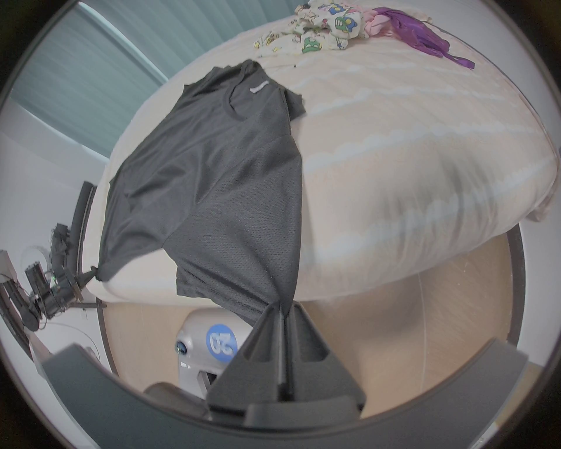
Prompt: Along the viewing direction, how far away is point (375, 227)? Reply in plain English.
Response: Depth: 0.105m.

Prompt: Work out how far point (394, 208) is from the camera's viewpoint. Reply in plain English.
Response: Depth: 0.102m.

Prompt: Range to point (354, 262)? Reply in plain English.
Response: About 0.110m from the camera.

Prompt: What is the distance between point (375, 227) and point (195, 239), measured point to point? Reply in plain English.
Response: Straight line: 0.165m.

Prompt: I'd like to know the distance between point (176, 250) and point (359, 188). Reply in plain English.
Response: About 0.192m.

